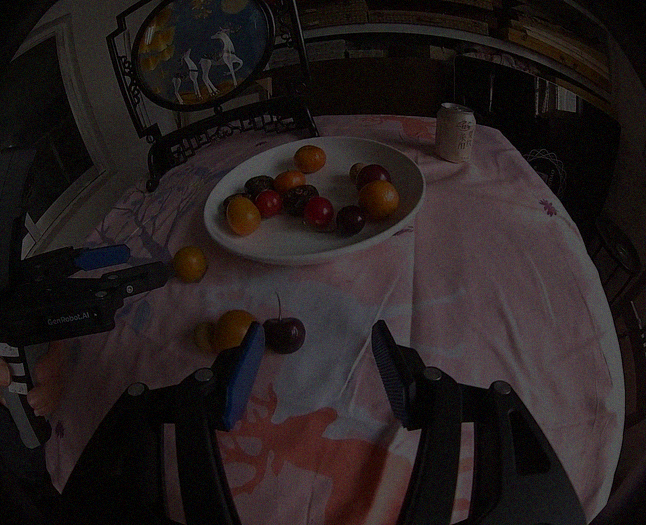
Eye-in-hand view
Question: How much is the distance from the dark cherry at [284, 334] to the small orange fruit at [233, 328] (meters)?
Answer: roughly 0.036 metres

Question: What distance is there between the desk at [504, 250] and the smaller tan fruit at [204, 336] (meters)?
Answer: roughly 0.285 metres

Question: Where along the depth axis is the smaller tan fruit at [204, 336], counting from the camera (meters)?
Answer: roughly 0.171 metres

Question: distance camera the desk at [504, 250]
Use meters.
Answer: roughly 0.200 metres

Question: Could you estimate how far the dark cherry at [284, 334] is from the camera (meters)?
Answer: roughly 0.161 metres

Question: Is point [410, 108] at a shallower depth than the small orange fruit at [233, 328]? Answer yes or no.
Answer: no

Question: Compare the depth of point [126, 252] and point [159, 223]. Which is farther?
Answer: point [159, 223]

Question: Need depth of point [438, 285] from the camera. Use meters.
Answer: roughly 0.191 metres

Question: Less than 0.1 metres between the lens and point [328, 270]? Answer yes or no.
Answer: no

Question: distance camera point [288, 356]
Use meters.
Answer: roughly 0.173 metres

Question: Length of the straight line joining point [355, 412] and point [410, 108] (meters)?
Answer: roughly 1.119 metres

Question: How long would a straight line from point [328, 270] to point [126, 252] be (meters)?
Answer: roughly 0.196 metres

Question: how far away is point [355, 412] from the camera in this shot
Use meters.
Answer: roughly 0.139 metres

